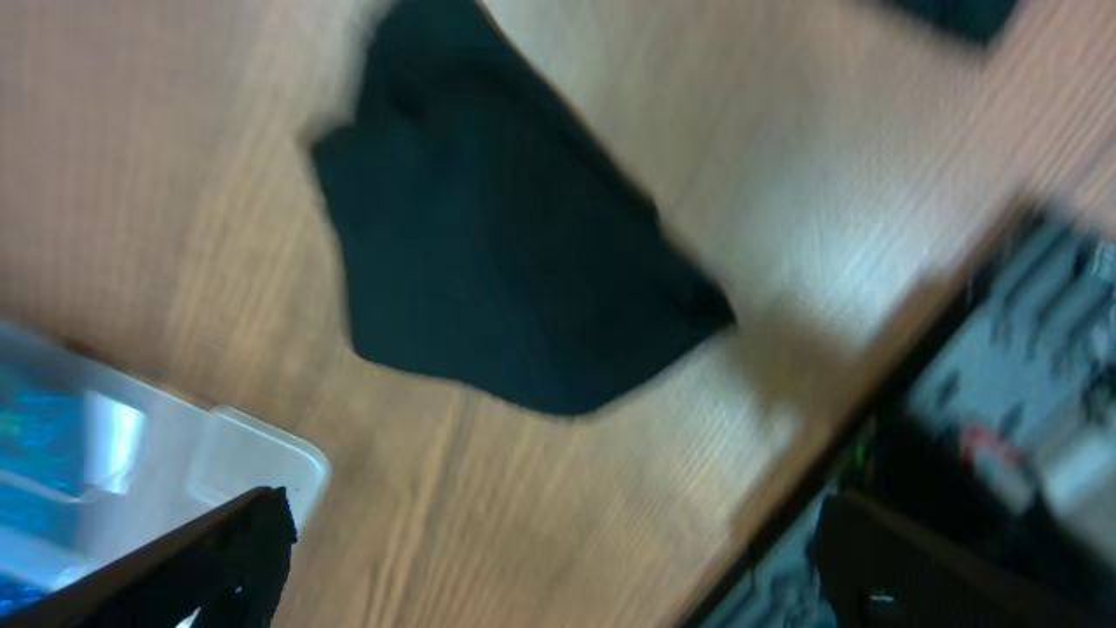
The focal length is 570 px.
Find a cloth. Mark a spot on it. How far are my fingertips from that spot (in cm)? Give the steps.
Where the fingertips would meet: at (551, 519), depth ≈ 9.5 cm
Cloth: at (529, 297), depth ≈ 30.2 cm
Forward = object depth - fingertip depth = 30.2 - 9.5 = 20.7 cm
Right of the fingertips ≈ -1.2 cm
Down from the fingertips ≈ -4.2 cm
Distance = sqrt(forward^2 + right^2 + down^2) = sqrt(20.7^2 + (-1.2)^2 + (-4.2)^2) = 21.2 cm
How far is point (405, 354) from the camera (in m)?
0.319
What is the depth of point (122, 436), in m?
0.347
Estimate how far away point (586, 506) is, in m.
0.351
